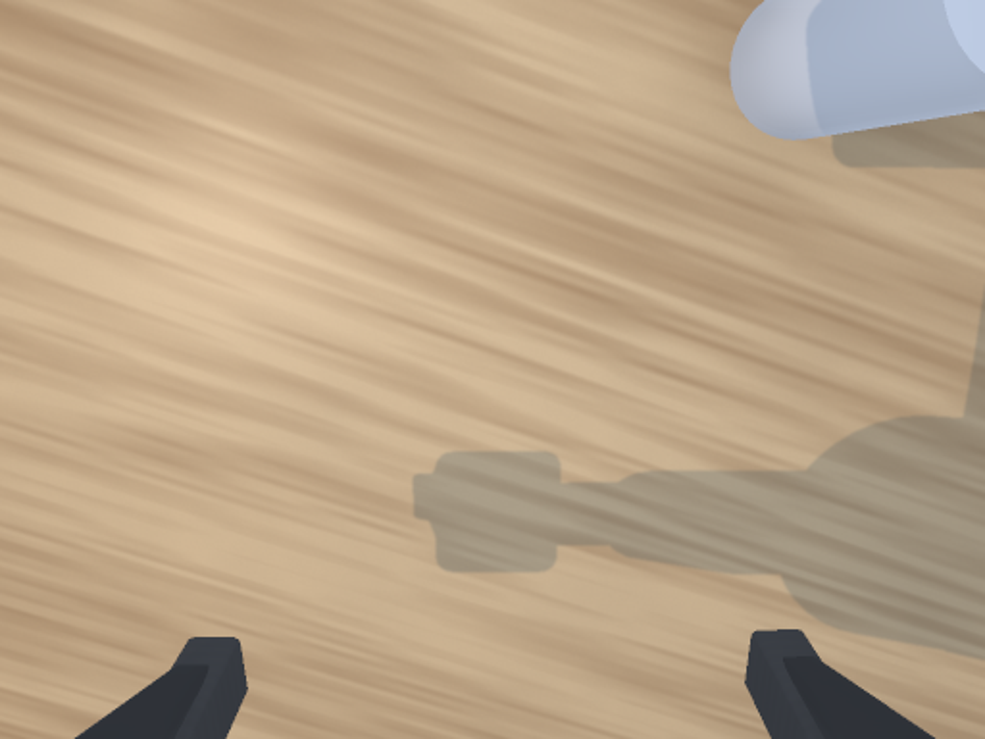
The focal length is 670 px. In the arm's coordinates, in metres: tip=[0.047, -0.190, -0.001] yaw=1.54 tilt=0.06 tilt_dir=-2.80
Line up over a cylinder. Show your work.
Cylinder: at (858, 64)
Spot straight below the gripper: (499, 492)
Offset right in the image ≈ 0.061 m
Offset up in the image ≈ 0.105 m
Image right, in the arm's axes = (cos(yaw), sin(yaw)) = (cos(1.54), sin(1.54)) = (0.031, 1.000)
Image up, in the arm's axes = (-sin(yaw), cos(yaw)) = (-1.000, 0.031)
Move = offset right × image right + offset up × image up = 0.061 × (0.031, 1.000) + 0.105 × (-1.000, 0.031) = (-0.103, 0.064) m
Goal = tip + move = (0.047, -0.190) + (-0.103, 0.064) = (-0.056, -0.126) m
Length of the move = √((-0.103)² + 0.064²) = 0.121 m
Already lined up (within 0.02 m)? 0.121 ≥ 0.02, so no
